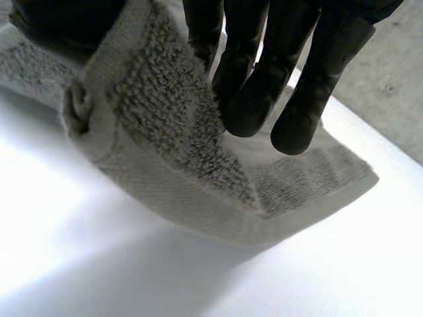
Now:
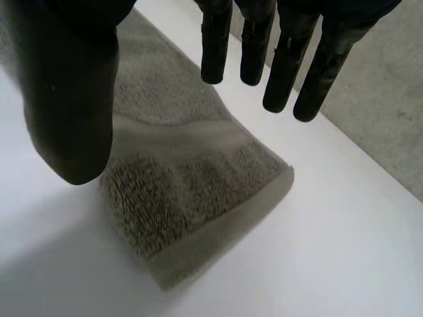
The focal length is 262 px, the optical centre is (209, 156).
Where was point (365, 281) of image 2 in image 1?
out of view
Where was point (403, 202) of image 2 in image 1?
out of view
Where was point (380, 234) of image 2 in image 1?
out of view
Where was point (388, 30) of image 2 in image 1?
out of view
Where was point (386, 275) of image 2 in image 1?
out of view
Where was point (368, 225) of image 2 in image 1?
out of view
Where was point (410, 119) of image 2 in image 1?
out of view
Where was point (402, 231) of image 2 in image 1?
out of view
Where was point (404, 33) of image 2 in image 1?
out of view
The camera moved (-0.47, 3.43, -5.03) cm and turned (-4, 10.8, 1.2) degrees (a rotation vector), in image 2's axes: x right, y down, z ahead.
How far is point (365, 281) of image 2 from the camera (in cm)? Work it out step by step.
Match in image 1: out of view, so can't triangulate
Depth ~ 34.1 cm
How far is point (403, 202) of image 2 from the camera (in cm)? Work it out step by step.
Match in image 1: out of view, so can't triangulate
Depth ~ 53.6 cm
